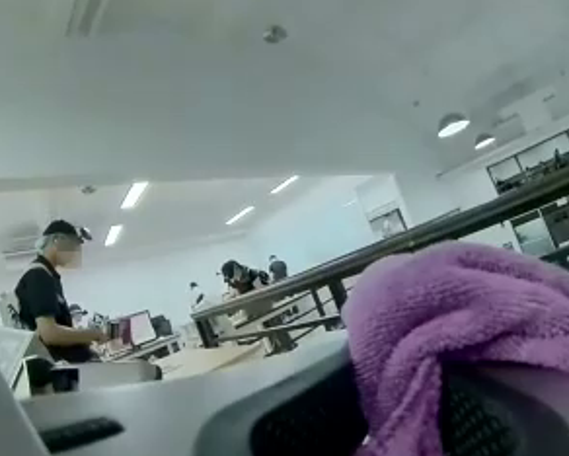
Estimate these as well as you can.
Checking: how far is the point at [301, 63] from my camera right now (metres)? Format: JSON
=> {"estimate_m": 3.31}
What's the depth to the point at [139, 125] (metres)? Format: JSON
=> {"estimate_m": 2.56}
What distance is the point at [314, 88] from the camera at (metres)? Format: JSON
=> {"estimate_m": 3.53}
